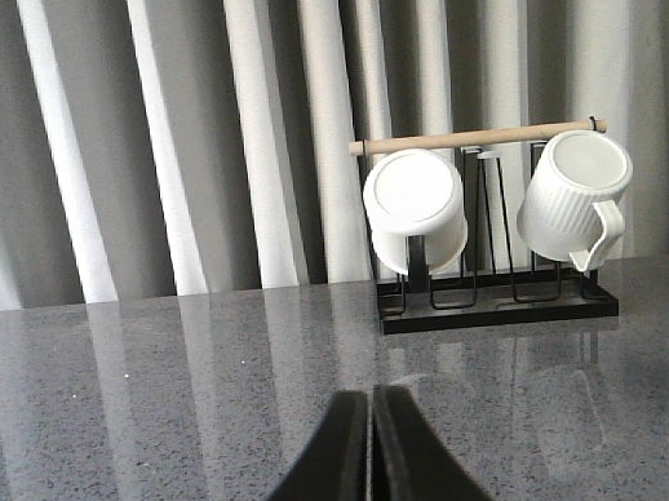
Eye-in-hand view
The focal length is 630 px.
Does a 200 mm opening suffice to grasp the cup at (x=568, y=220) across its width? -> Yes
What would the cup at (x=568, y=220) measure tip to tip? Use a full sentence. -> The maximum extent of the cup at (x=568, y=220) is roughly 119 mm.
